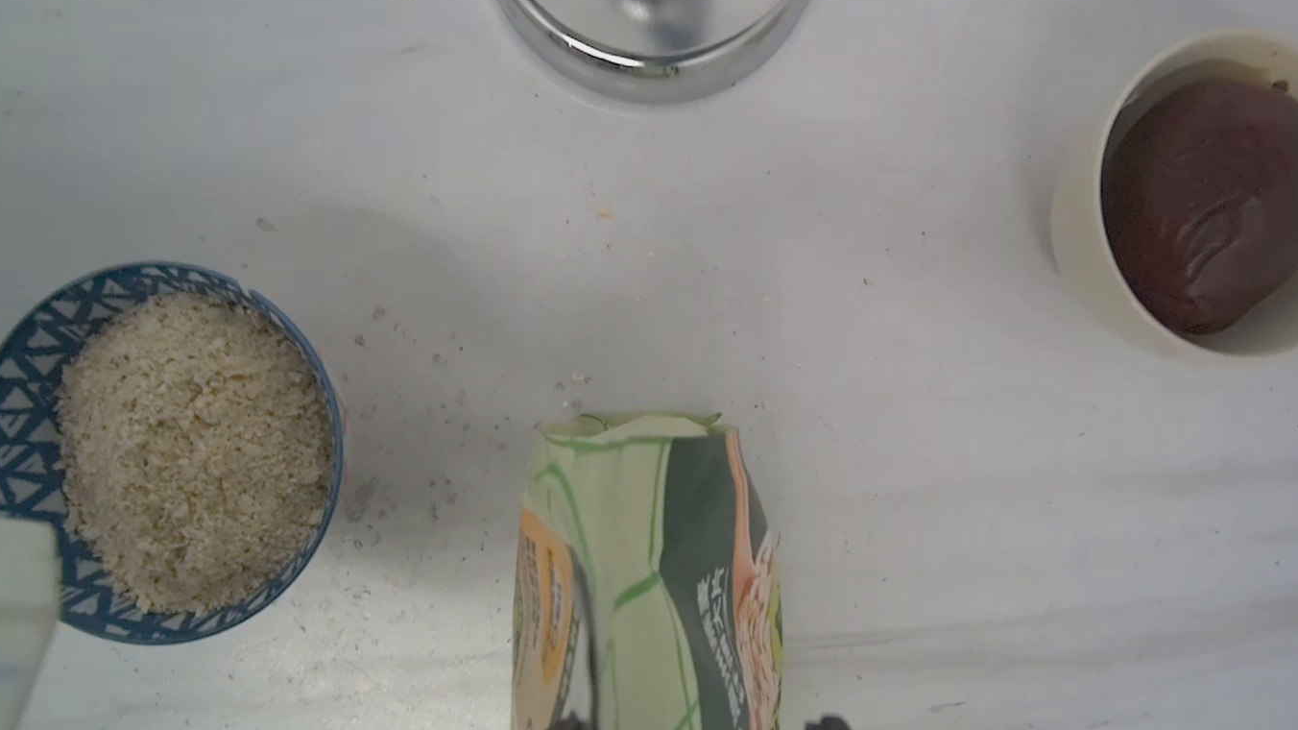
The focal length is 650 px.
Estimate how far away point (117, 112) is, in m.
0.269
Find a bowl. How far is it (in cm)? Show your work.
Location: (16, 474)
Edge pixels: (43, 300), (277, 597)
Span in pixels = √((277 − 43)² + (597 − 300)²) = 378 px
Actual span ≈ 11.9 cm
Depth = focal length × actual span ÷ span in pixels = 650 × 11.9 ÷ 378 = 20.5 cm
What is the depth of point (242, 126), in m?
0.272
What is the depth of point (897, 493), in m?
0.287
